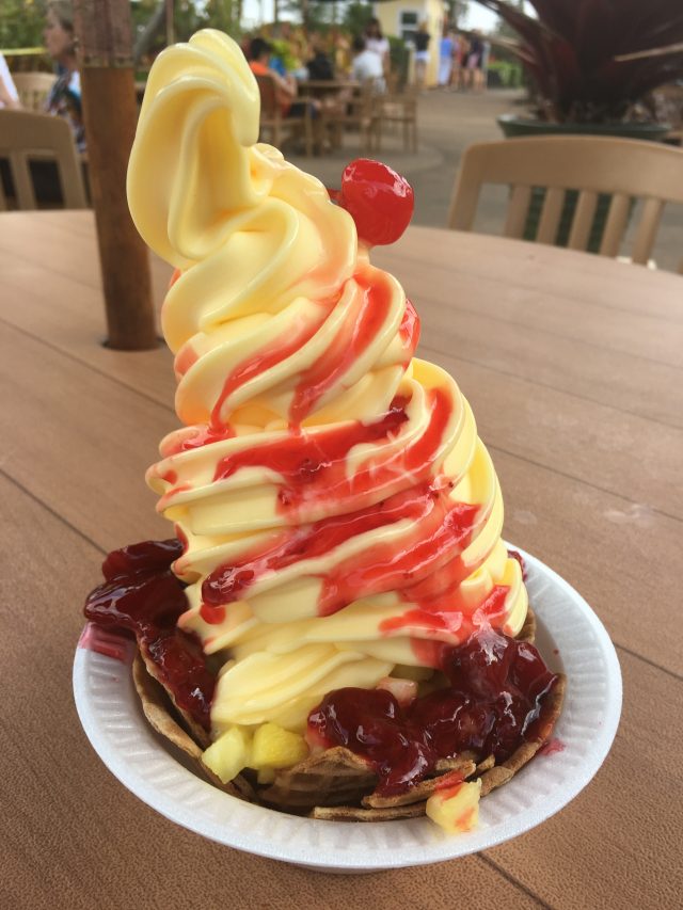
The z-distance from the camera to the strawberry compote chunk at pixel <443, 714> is 0.332 m.
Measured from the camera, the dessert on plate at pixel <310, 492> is 0.336 m away.
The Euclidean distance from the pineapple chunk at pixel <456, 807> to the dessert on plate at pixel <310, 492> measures 0.088 m.
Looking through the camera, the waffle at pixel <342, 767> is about 0.322 m away.
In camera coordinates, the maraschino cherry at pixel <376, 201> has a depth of 0.345 m.
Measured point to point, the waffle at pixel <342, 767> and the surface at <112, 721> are 0.060 m apart.
